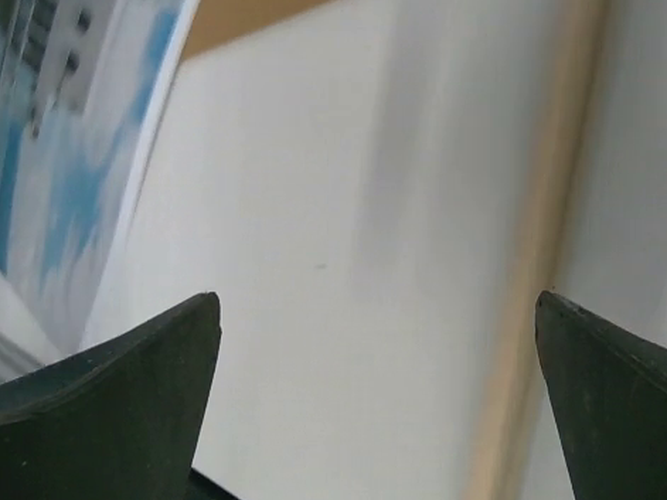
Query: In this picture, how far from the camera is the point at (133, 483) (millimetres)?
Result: 102 mm
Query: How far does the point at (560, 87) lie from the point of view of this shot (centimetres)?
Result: 24.6 cm
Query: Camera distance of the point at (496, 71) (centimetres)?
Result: 26.5 cm
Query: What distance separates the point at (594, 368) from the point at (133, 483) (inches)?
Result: 3.5 in
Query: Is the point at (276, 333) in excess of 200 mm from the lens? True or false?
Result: True
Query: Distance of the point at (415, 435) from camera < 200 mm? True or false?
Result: False
